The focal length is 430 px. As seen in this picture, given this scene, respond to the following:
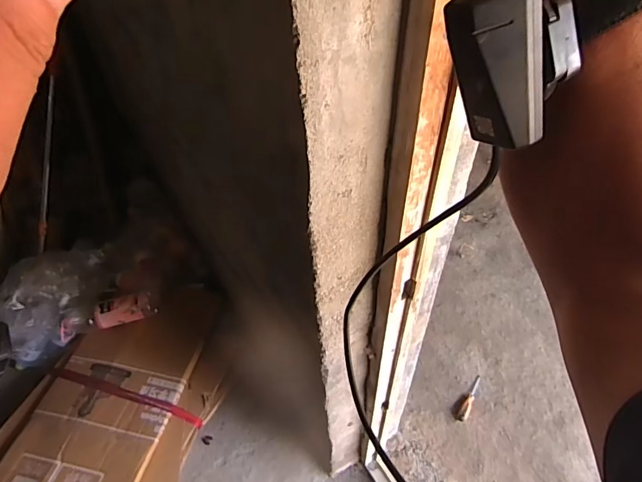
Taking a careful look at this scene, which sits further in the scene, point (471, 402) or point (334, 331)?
point (471, 402)

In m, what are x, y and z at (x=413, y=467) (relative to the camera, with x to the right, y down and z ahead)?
(0.298, 0.726, 1.366)

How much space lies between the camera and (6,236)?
171.3 centimetres

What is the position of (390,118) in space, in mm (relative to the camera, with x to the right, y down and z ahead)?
(71, -124, 430)

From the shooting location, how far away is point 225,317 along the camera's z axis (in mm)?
1526

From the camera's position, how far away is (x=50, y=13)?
0.412ft

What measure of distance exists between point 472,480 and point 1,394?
1592mm

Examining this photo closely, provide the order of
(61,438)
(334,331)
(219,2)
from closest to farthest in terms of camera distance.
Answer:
1. (219,2)
2. (334,331)
3. (61,438)

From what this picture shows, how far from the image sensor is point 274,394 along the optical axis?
1.368 meters

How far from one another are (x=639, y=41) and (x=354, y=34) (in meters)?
0.219

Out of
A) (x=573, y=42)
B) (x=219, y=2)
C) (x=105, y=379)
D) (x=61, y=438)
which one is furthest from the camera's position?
(x=105, y=379)

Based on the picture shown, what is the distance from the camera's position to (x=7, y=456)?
47.73 inches

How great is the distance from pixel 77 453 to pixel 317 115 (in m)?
1.294

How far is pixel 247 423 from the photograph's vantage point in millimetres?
1367

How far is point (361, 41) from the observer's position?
1.170 ft

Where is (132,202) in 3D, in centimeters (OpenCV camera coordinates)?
(-73.9, -15.1, 168.1)

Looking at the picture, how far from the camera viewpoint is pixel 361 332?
751 mm

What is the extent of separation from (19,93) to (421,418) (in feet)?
5.058

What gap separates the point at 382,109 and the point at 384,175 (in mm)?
89

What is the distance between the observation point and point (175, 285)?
5.044ft

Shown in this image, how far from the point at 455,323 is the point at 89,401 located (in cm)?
132.9

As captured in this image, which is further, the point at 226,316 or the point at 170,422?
the point at 226,316
